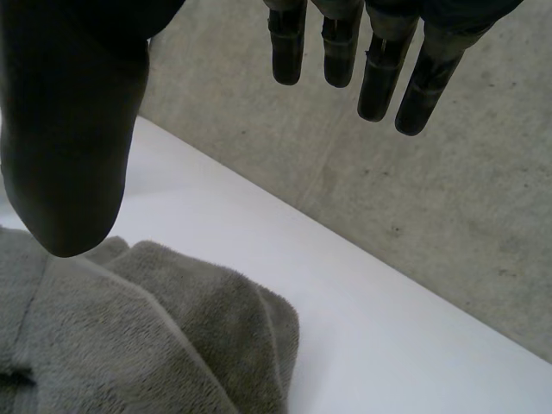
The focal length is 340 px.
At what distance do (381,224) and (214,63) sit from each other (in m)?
0.556

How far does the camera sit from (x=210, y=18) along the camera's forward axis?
82.5 centimetres

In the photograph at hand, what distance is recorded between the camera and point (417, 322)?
54.8cm

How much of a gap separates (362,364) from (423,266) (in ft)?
1.177

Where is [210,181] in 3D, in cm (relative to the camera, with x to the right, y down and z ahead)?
(-13.3, -4.8, 72.8)

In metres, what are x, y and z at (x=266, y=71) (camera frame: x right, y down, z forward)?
(-0.014, -0.306, 0.780)

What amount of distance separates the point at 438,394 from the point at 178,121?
820mm

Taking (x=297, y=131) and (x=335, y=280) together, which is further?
(x=297, y=131)

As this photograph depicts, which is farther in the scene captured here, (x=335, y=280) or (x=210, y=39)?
(x=210, y=39)

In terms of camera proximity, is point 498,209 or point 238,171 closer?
point 498,209

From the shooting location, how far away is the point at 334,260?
2.048 feet

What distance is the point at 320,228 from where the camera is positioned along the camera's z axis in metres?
0.755

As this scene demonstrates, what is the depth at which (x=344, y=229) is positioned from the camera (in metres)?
0.756

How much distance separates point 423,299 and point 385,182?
240 mm

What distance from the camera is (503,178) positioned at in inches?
23.97

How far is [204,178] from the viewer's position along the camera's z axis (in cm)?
72.3

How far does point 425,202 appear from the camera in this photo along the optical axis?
673mm

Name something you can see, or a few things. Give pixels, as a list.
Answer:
- towel (147, 345)
